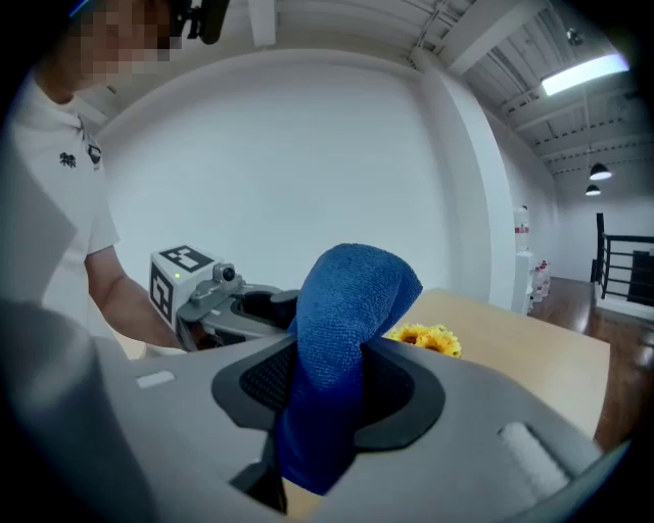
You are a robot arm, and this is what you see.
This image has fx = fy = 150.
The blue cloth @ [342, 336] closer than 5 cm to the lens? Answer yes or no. no
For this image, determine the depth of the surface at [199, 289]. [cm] Measured from the camera, the surface at [199, 289] is 13.7 cm away.
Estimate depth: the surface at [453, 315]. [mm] The surface at [453, 315] is at a depth of 581 mm.
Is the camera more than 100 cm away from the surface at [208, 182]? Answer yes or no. no
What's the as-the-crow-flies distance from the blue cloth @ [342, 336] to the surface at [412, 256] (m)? The surface at [412, 256] lies at a distance from the blue cloth @ [342, 336] of about 0.949 m.
